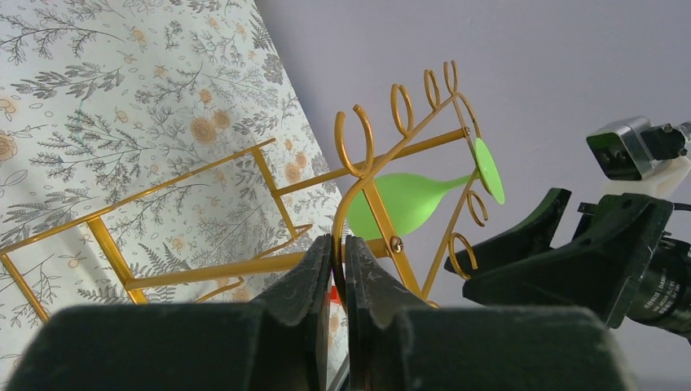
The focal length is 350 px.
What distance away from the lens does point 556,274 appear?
0.730 ft

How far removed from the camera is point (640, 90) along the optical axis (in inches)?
19.17

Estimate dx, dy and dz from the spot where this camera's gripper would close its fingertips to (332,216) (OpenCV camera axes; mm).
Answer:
(-28, 16, 560)

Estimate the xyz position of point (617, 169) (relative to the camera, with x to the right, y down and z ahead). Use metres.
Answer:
(0.203, -0.023, 0.261)

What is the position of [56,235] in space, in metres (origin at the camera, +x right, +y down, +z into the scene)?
(-0.280, 0.035, 0.334)

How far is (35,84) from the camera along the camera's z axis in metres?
0.34

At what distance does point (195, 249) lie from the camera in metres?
0.45

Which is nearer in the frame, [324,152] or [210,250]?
[210,250]

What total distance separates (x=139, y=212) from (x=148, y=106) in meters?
0.14

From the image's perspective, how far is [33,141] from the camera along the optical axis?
1.091 ft

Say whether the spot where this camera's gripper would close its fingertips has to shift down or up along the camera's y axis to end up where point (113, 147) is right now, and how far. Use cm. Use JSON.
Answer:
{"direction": "up", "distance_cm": 7.8}

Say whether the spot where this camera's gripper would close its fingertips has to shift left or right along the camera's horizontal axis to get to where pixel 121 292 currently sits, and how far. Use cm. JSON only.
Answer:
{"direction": "left", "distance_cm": 23.9}

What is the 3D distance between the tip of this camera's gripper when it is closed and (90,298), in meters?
0.33

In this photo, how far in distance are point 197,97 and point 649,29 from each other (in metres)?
0.61

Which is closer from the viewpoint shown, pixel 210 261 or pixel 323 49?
pixel 210 261

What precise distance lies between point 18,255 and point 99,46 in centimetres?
24.4

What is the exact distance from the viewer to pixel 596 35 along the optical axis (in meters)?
0.48

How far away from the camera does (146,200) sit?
16.15 inches

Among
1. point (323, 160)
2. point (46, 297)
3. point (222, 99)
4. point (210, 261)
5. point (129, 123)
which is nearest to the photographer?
point (46, 297)

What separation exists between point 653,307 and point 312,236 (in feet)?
1.62

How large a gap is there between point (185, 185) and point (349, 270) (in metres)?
0.41

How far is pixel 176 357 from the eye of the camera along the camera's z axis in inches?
1.19

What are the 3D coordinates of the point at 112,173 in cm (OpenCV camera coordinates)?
(-26.1, -2.9, 38.5)

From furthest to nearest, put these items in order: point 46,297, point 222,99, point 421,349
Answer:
point 222,99, point 46,297, point 421,349

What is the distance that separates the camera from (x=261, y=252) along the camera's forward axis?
21.28 inches

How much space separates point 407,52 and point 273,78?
24.4 centimetres

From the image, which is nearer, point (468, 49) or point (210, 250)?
point (210, 250)
